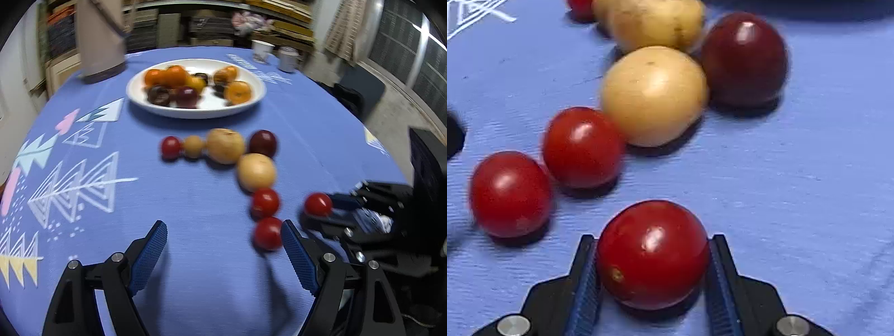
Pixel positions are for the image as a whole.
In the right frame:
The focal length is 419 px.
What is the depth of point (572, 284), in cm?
9.4
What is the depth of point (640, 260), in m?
0.103
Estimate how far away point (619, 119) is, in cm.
15.9
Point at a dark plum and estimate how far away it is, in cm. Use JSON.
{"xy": [742, 57], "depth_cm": 16.1}
